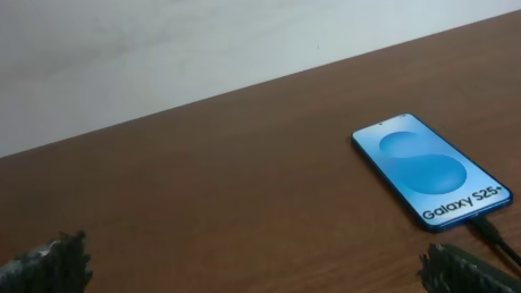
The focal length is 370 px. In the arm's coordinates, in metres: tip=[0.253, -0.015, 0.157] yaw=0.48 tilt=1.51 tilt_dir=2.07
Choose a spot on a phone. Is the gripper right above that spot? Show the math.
Phone: pixel (450, 191)
Where the gripper would land: below the picture
Gap right in the picture ~ 0.120 m
Gap up in the picture ~ 0.178 m
Picture right, in the arm's axes = (cos(yaw), sin(yaw)) = (cos(0.48), sin(0.48)) = (0.887, 0.462)
Picture up, in the arm's axes = (-sin(yaw), cos(yaw)) = (-0.462, 0.887)
Move = gap right * picture right + gap up * picture up = 0.120 * (0.887, 0.462) + 0.178 * (-0.462, 0.887) = (0.024, 0.213) m
Goal = tip + move = (0.253, -0.015) + (0.024, 0.213) = (0.277, 0.198) m
Length of the move = sqrt(0.024**2 + 0.213**2) = 0.214 m
Lined up (within 0.02 m)? 0.214 >= 0.02, so no
